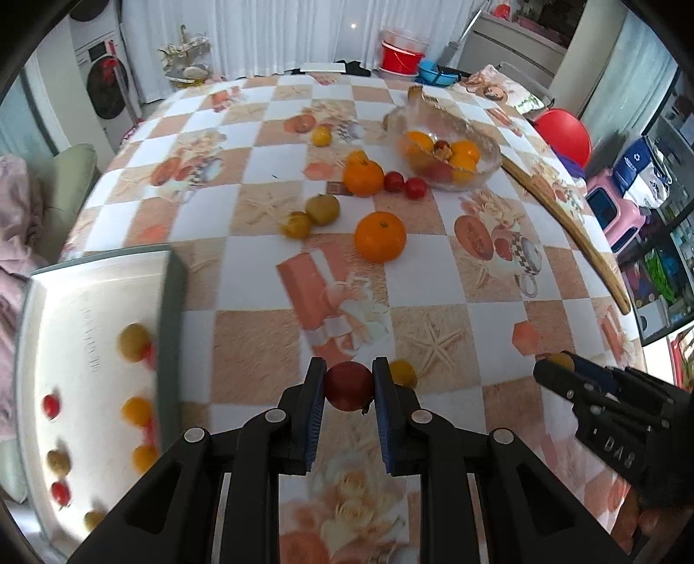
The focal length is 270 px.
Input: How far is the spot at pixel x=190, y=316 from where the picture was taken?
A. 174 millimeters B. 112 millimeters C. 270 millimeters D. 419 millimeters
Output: A.
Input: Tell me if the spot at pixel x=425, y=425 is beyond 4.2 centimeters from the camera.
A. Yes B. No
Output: A.
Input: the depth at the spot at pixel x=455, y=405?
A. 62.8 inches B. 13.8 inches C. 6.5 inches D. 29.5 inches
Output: C.
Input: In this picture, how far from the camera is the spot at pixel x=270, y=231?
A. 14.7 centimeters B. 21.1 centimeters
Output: B.
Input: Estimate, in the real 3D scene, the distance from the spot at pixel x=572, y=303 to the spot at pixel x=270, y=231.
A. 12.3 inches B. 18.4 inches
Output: A.
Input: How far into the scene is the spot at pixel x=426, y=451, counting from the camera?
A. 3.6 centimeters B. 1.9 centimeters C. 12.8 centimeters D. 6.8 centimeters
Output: D.
